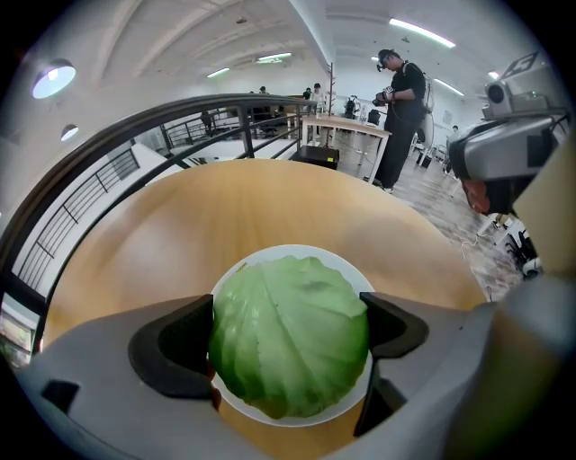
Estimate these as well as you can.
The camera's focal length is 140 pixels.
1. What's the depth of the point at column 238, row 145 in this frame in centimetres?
335.3 centimetres.
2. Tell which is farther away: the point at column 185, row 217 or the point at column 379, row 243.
The point at column 185, row 217.
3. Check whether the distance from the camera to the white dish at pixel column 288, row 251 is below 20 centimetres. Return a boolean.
True
